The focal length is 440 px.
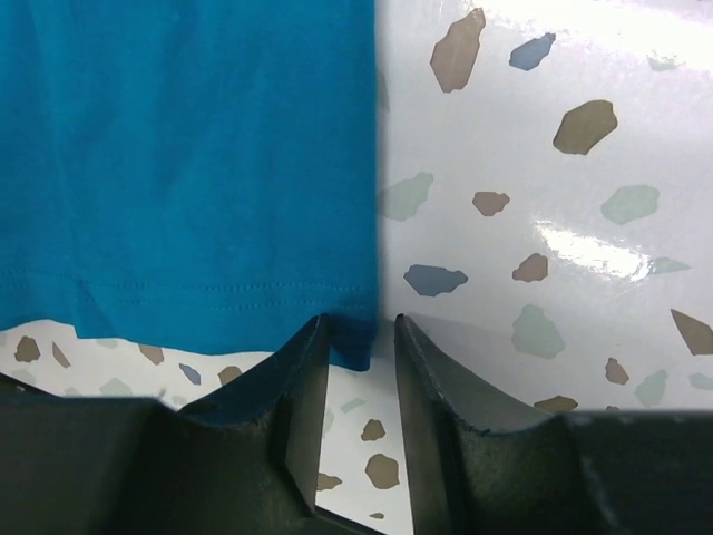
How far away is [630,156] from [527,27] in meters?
0.043

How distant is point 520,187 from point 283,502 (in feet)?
0.332

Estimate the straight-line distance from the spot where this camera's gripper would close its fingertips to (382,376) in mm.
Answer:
24

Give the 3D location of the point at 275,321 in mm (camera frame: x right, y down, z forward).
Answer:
(-33, 17, 161)

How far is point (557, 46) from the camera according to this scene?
11.1 cm

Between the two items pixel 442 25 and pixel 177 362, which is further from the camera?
pixel 177 362

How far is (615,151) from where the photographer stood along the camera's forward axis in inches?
4.56

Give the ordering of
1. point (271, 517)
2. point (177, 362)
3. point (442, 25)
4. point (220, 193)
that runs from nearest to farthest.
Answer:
point (271, 517)
point (442, 25)
point (220, 193)
point (177, 362)

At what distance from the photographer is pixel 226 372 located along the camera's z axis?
0.593 feet

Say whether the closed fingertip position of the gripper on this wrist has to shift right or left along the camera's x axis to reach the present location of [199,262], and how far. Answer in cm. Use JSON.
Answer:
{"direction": "left", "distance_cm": 5.9}

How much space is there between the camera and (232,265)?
0.156m

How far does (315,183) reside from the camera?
0.137 metres

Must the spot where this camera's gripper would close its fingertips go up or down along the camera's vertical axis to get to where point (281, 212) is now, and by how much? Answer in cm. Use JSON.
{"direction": "up", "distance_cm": 3.8}

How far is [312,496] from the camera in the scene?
10.4cm

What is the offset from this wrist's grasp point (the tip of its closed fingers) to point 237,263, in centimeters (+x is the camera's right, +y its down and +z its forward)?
(-4.4, -2.2, 0.6)

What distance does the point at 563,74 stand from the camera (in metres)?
0.112

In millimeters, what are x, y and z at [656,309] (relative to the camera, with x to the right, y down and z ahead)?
(86, 10, 128)

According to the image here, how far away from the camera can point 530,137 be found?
120 millimetres

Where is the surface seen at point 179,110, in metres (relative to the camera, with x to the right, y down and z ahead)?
(-0.060, -0.053, 0.140)

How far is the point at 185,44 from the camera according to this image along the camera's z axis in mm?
132

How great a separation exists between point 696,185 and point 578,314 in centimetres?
4.7

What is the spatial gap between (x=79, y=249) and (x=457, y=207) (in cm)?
14.6

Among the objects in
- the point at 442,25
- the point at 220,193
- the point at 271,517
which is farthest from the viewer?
the point at 220,193

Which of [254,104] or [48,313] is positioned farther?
[48,313]

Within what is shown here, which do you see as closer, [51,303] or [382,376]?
[382,376]
